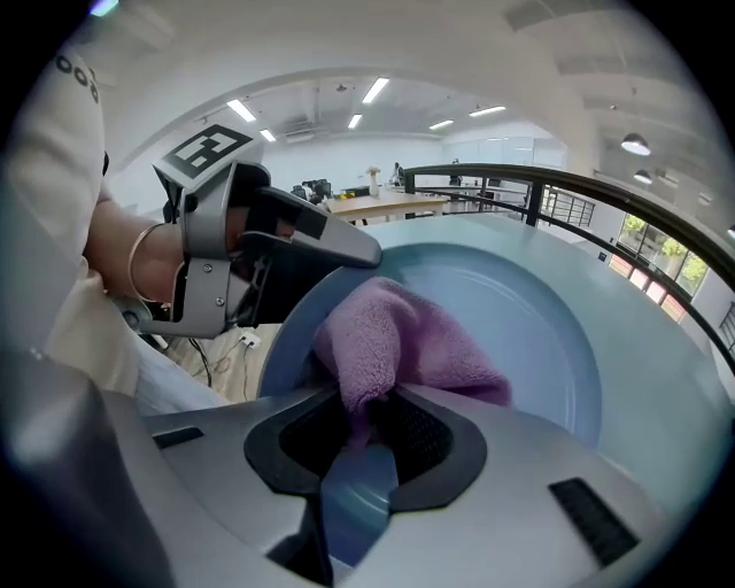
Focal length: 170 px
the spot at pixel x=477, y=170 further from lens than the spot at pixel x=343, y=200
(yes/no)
no

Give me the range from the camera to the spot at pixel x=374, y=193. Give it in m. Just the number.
1.59

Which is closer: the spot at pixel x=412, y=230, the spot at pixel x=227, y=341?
spot at pixel x=412, y=230

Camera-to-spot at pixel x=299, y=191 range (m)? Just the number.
4.57

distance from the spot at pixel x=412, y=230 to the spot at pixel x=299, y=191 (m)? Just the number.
5.47

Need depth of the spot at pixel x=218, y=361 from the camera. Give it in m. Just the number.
1.10

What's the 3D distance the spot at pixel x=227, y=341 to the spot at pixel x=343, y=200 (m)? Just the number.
1.68

